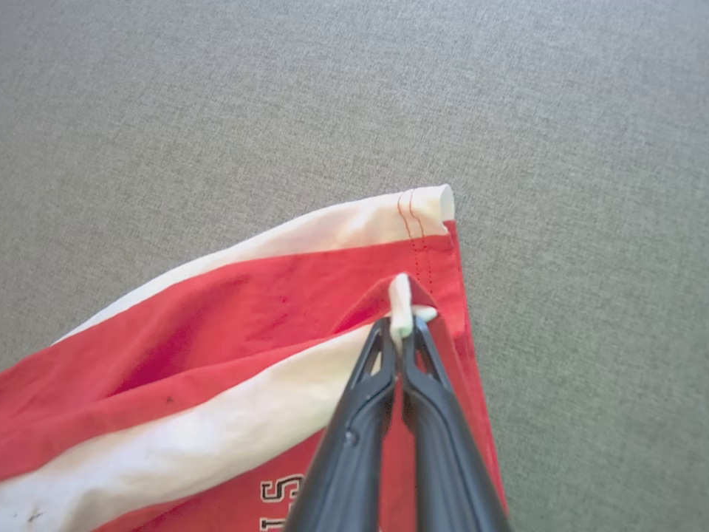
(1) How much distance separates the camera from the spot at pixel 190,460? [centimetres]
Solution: I'd estimate 14.9 cm.
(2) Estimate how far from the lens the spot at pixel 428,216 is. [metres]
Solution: Looks like 0.162 m.
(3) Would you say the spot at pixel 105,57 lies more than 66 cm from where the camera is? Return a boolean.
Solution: False
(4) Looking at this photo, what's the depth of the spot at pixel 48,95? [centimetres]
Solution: Somewhere near 32.0 cm.
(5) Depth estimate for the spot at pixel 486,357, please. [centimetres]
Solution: Looks like 14.3 cm.
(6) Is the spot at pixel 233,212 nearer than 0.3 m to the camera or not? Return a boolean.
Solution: True
